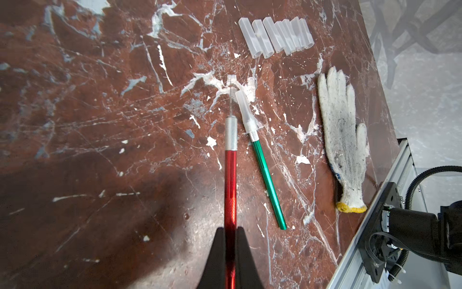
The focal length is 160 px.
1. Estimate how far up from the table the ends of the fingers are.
Approximately 4.6 centimetres.
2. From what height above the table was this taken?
Approximately 13.3 centimetres.
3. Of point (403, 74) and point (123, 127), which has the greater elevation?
Point (403, 74).
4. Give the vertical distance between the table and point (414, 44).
Approximately 6.0 centimetres.
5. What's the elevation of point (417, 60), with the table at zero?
Approximately 5.9 centimetres.
